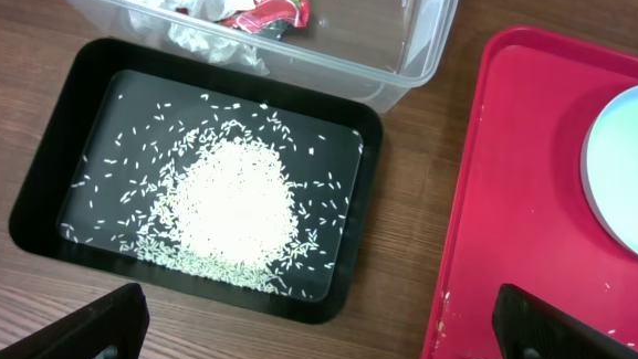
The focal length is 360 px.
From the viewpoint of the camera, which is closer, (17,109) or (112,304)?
(112,304)

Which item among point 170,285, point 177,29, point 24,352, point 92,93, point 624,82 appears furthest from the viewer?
point 624,82

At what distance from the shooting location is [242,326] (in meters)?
0.315

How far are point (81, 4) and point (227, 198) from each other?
0.198 m

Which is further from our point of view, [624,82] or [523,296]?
[624,82]

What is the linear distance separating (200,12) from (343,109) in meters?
0.159

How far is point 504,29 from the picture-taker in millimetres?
379

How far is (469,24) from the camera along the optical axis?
1.239ft

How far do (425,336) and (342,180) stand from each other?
0.522 ft

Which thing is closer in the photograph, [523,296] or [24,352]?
[24,352]

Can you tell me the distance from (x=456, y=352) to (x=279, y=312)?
0.162m

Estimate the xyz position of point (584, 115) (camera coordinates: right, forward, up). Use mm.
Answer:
(275, 364, 67)

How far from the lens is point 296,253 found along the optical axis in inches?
12.78

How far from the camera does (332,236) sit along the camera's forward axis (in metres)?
0.329

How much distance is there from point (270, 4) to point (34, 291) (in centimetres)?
33.3

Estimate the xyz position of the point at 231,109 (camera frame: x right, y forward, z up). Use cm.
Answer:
(-8.3, 34.3, 6.6)

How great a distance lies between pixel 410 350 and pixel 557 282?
0.155 metres

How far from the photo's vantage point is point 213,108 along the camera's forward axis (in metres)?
0.342

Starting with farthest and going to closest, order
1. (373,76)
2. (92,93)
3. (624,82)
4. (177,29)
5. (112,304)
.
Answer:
(624,82), (92,93), (177,29), (373,76), (112,304)

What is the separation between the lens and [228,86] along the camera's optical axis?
33.5cm

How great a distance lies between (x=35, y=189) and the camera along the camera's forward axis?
0.988ft

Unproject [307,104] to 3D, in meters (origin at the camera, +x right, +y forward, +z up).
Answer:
(-0.010, 0.331, 0.069)

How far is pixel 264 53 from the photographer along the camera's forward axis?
10.76 inches
